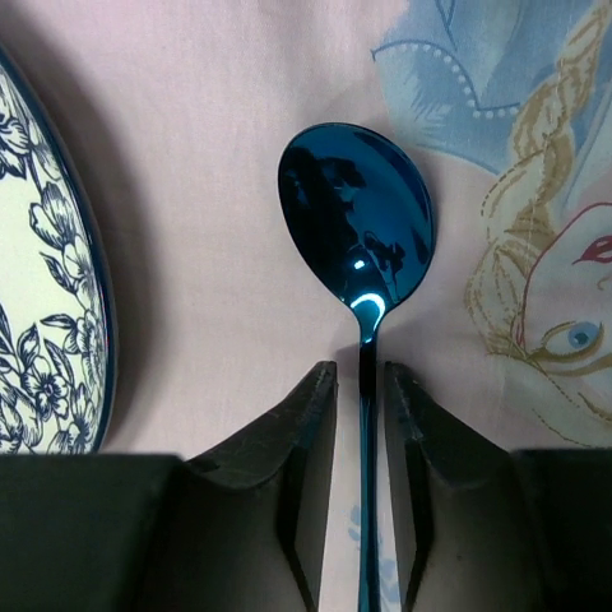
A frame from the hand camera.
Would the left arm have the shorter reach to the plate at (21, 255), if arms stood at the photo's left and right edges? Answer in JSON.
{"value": "yes"}

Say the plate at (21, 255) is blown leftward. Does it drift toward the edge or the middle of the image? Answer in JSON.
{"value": "the edge"}

